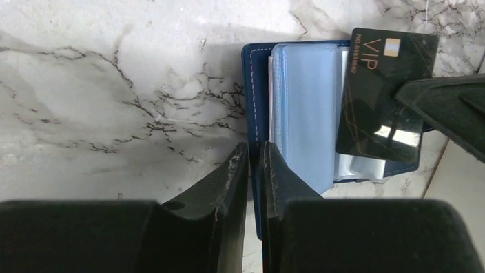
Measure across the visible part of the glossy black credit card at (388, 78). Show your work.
Physical span ≈ 8.1 cm
Edges: (377, 158), (395, 31)
Span in pixels = sqrt((395 - 377)^2 + (158 - 31)^2) = 128 px
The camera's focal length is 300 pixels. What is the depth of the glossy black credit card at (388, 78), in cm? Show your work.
Depth = focal length * physical span / span in pixels = 300 * 8.1 / 128 = 19.0 cm
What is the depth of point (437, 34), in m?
0.274
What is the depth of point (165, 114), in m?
0.147
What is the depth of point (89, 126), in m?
0.129
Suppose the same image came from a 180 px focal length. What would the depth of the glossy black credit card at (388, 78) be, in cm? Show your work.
Depth = focal length * physical span / span in pixels = 180 * 8.1 / 128 = 11.4 cm
